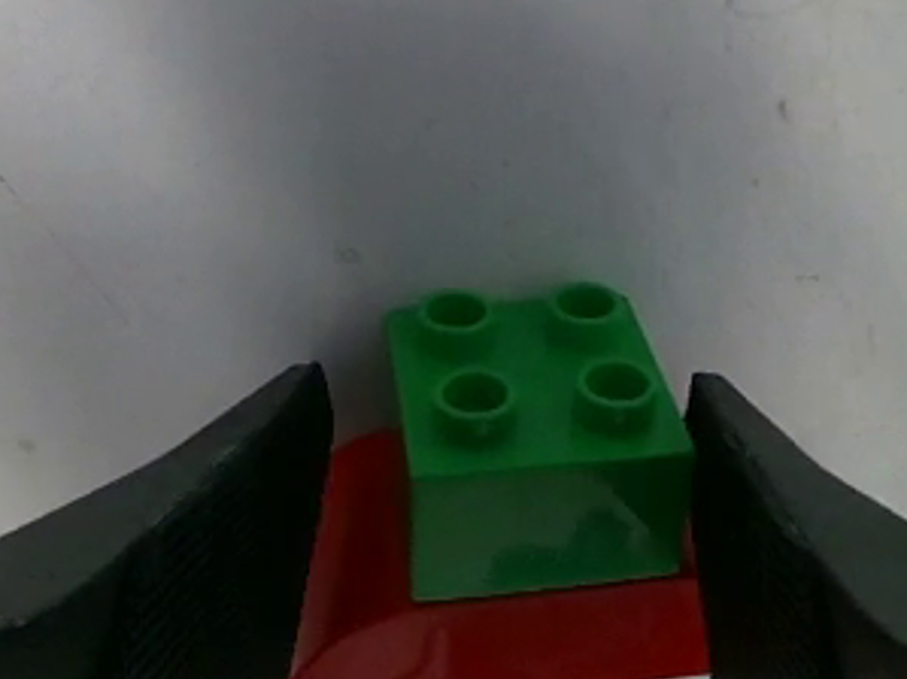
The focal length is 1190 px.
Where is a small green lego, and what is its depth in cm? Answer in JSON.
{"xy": [547, 453], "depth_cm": 12.7}
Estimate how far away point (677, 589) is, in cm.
13.8
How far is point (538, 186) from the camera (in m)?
0.144
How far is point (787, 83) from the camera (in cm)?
14.3
